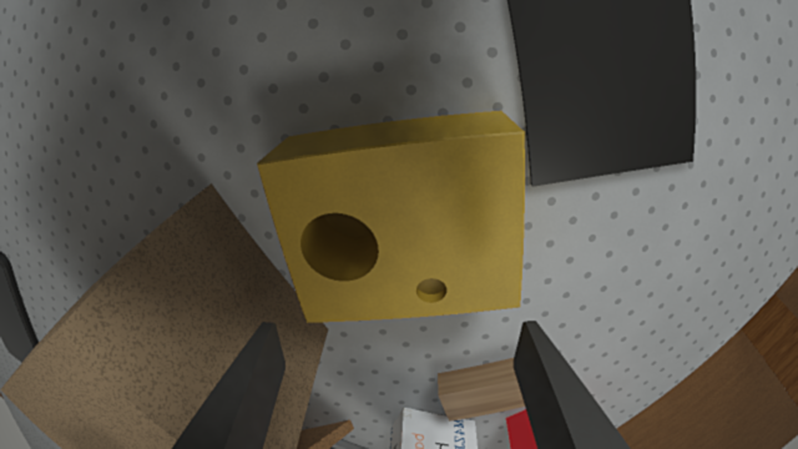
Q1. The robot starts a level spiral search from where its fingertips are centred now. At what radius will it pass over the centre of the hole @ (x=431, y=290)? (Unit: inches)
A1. 0.4

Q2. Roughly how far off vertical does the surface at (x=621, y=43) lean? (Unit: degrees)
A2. 90

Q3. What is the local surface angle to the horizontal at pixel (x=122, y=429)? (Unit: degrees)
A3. 0

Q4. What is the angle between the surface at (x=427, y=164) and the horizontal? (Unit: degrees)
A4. 0

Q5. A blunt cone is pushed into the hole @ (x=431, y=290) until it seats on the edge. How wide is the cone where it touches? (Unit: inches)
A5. 0.4

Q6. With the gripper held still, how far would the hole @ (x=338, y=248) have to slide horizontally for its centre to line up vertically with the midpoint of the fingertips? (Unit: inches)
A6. 0.8

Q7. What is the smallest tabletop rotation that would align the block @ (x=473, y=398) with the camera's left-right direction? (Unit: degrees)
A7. 17

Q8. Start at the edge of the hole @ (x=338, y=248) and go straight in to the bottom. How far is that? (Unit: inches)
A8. 1.1

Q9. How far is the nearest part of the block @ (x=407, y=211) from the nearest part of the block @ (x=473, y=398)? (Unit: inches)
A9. 2.2

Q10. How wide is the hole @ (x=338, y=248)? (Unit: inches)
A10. 0.9

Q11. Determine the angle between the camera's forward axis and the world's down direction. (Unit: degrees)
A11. 28

